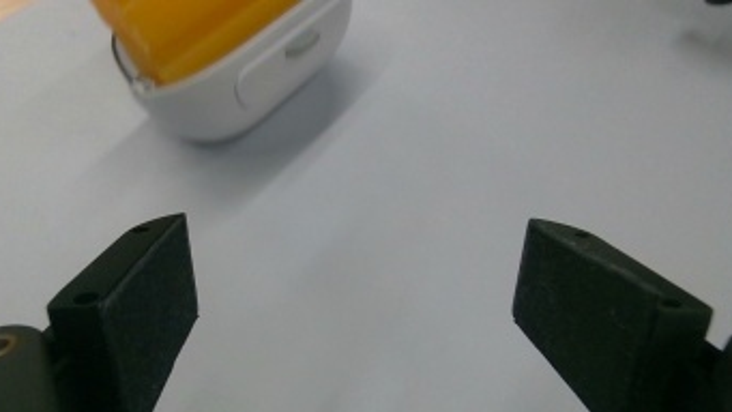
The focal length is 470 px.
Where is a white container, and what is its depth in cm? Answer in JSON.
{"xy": [211, 106], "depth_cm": 20.9}
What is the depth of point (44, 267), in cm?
23.0
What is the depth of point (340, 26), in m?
0.244
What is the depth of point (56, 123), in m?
0.276
